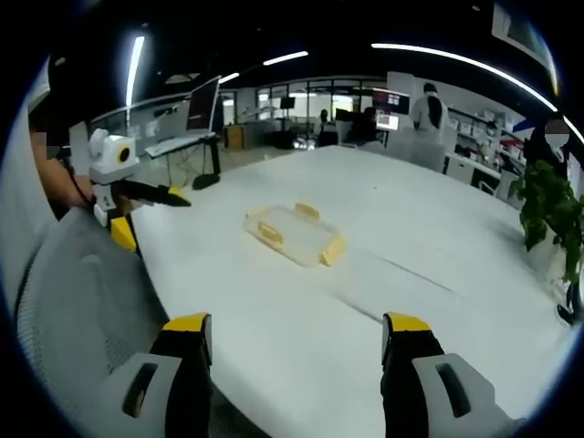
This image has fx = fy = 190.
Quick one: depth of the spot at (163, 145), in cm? That's 66 centimeters.
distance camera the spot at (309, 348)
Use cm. Depth: 18 centimeters.
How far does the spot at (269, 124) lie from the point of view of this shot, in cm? 452 centimeters, roughly.
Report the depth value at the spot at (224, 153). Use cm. The depth is 416 centimeters.
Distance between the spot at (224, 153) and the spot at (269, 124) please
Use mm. Somewhere around 1404 millimeters.
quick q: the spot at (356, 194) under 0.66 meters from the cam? yes
